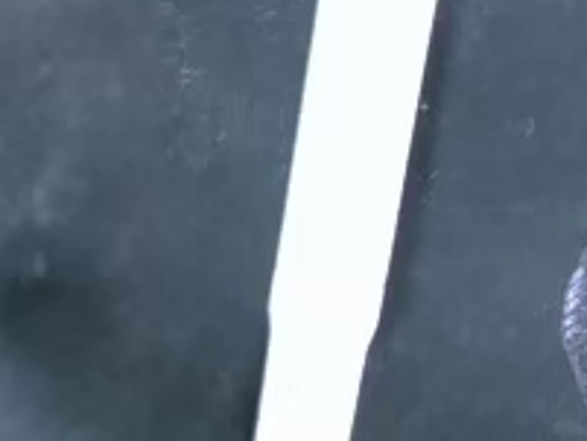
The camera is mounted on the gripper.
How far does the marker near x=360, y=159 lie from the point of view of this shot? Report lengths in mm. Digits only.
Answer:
147
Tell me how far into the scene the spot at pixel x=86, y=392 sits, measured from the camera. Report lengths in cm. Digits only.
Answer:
14.9
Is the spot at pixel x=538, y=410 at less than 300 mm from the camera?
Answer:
Yep
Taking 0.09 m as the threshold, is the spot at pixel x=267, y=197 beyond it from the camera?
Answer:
Yep
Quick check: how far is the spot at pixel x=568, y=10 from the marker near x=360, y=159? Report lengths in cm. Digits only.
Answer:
4.1
